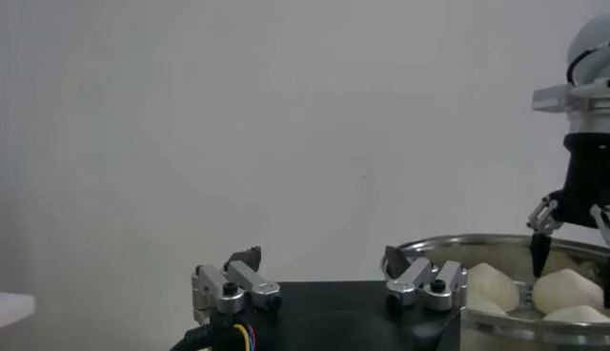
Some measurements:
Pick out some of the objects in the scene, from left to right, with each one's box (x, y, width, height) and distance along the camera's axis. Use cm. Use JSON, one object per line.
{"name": "metal steamer pot", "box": [399, 234, 211, 117], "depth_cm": 24.7}
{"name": "white steamed bun", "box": [466, 293, 41, 23], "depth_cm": 33.2}
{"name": "white steamed bun", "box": [468, 263, 51, 49], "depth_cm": 40.7}
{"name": "white steamed bun", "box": [532, 269, 71, 45], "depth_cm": 38.0}

